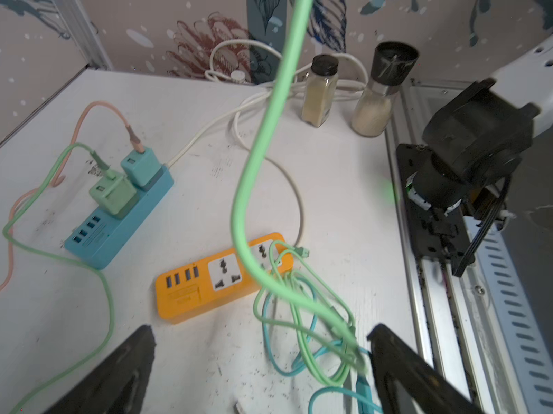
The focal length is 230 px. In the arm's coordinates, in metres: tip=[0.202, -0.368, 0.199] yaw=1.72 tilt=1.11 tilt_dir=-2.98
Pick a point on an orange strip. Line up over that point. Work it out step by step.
Orange strip: at (217, 275)
Where the gripper would land: (265, 366)
Gap right in the picture: about -0.054 m
Gap up in the picture: about 0.081 m
Picture right, in the arm's axes = (cos(yaw), sin(yaw)) = (cos(1.72), sin(1.72)) = (-0.149, 0.989)
Picture up, in the arm's axes = (-sin(yaw), cos(yaw)) = (-0.989, -0.149)
Move = gap right * picture right + gap up * picture up = -0.054 * (-0.149, 0.989) + 0.081 * (-0.989, -0.149) = (-0.072, -0.065) m
New position = tip + move = (0.202, -0.368) + (-0.072, -0.065) = (0.130, -0.433) m
Distance to move = sqrt((-0.072)^2 + (-0.065)^2) = 0.097 m
Lined up already (within 0.02 m)? 0.097 >= 0.02, so no
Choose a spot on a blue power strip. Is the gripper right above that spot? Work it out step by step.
Blue power strip: at (120, 229)
Where the gripper would land: (265, 366)
Gap right in the picture: about -0.189 m
Gap up in the picture: about 0.141 m
Picture right, in the arm's axes = (cos(yaw), sin(yaw)) = (cos(1.72), sin(1.72)) = (-0.149, 0.989)
Picture up, in the arm's axes = (-sin(yaw), cos(yaw)) = (-0.989, -0.149)
Move = gap right * picture right + gap up * picture up = -0.189 * (-0.149, 0.989) + 0.141 * (-0.989, -0.149) = (-0.111, -0.208) m
New position = tip + move = (0.202, -0.368) + (-0.111, -0.208) = (0.091, -0.576) m
Distance to move = sqrt((-0.111)^2 + (-0.208)^2) = 0.236 m
Lined up (within 0.02 m)? 0.236 >= 0.02, so no
